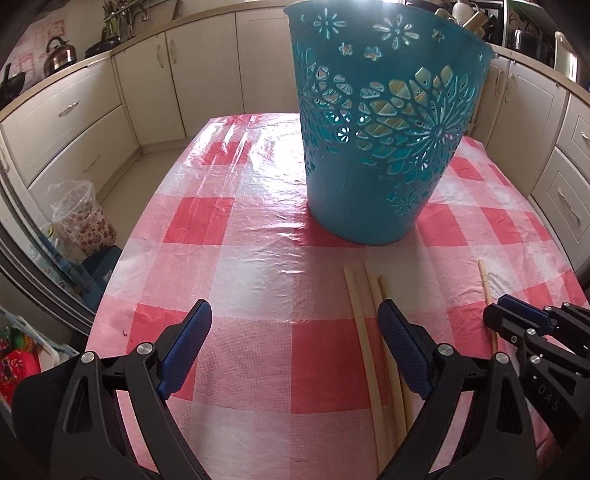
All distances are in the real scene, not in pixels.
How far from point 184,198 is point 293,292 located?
5.59 inches

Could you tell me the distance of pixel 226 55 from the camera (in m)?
0.766

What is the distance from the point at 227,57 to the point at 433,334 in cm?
119.5

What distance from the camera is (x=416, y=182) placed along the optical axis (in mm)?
119

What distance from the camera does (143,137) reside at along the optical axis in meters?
1.078

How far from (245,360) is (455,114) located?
0.175 metres

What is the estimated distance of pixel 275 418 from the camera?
92 millimetres

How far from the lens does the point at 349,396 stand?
0.326ft

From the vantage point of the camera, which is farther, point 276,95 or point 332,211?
point 276,95

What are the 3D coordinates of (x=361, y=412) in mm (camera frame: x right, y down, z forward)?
(37, 93, 92)

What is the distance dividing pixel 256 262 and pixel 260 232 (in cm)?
2.8

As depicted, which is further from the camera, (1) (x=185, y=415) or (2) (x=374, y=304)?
(2) (x=374, y=304)

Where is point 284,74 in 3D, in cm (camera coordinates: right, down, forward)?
(-4.0, -77.1, 85.5)

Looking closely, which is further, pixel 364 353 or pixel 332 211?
pixel 332 211

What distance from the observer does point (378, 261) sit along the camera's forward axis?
0.522 ft

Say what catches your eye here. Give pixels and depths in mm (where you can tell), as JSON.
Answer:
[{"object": "single chopstick", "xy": [486, 288], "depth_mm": 135}, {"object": "lined flower-print bin", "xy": [83, 218]}, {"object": "teal cut-out basket", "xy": [384, 129], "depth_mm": 94}, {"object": "red-and-white checked tablecloth", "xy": [258, 207], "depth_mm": 195}, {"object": "kettle", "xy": [59, 55]}]

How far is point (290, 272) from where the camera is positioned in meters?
0.153

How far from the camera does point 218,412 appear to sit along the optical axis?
0.301 feet
